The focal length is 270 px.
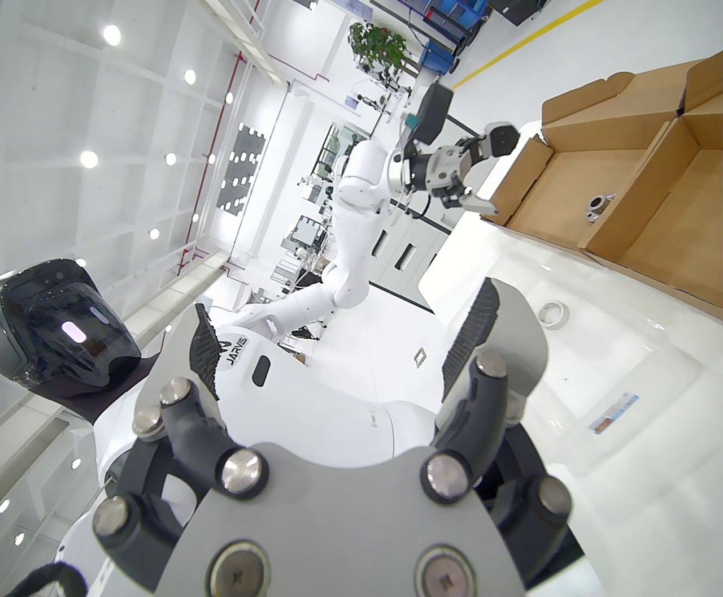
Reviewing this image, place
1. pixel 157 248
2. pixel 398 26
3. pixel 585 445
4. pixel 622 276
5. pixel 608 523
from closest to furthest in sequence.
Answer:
pixel 608 523
pixel 585 445
pixel 622 276
pixel 398 26
pixel 157 248

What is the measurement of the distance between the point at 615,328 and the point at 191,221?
652.3 cm

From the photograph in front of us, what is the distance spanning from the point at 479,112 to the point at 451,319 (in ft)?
9.955

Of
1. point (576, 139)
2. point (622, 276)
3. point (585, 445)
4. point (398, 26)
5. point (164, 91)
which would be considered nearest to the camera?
point (585, 445)

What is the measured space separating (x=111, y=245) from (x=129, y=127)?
5.660 feet

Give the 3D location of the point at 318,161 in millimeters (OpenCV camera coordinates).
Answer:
(-587, -2581, 5399)

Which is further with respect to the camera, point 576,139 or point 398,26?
point 398,26

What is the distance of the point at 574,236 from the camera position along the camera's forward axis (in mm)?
465

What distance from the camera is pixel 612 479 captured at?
0.284 metres

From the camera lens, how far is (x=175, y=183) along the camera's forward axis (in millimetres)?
4678

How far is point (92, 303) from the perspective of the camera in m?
0.429

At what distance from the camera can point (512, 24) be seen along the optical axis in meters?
2.806

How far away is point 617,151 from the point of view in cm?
44.3

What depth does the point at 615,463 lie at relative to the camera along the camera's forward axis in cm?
28.9

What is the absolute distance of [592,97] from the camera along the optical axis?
557 mm

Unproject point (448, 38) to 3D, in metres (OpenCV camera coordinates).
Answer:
(1.637, -4.037, 4.061)

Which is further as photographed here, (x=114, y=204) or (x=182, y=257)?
(x=182, y=257)

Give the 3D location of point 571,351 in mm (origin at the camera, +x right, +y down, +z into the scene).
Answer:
(345, 93, 396)

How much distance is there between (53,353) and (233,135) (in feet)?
20.454

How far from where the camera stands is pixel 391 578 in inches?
1.75

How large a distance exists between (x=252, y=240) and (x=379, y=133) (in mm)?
3486

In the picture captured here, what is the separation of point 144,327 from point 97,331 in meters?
5.572

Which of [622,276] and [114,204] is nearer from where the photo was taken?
[622,276]
